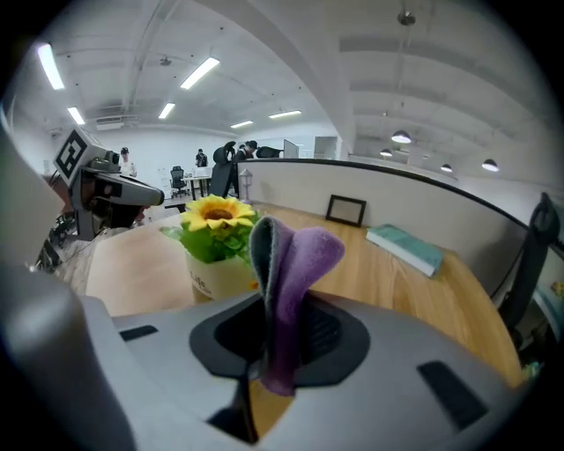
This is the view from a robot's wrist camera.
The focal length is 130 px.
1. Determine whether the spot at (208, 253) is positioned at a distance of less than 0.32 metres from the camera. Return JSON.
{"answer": true}
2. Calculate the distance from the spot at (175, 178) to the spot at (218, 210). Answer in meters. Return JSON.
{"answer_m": 5.256}
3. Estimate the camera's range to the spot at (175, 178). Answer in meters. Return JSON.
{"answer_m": 3.723}
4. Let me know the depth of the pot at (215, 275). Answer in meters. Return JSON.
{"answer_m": 0.163}
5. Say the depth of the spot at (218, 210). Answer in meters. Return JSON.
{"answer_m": 0.163}
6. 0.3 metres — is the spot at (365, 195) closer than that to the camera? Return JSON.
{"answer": false}
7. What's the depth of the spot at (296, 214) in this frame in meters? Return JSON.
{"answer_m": 0.599}
